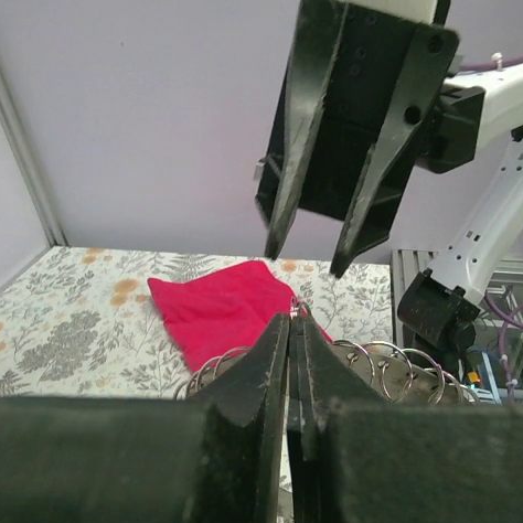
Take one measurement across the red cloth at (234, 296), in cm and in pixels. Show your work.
Real size ≈ 20.5 cm
Endpoints: (165, 327), (275, 278)
Size in pixels = √((275 - 165)² + (327 - 278)²) = 120 px
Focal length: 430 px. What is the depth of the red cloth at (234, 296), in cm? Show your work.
Depth = focal length · real size / size in pixels = 430 · 20.5 / 120 = 73.5 cm
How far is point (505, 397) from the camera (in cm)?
55.9
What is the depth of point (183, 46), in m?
0.70
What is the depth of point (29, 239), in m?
0.89
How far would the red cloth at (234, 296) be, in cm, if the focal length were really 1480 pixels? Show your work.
Depth = focal length · real size / size in pixels = 1480 · 20.5 / 120 = 252.8 cm
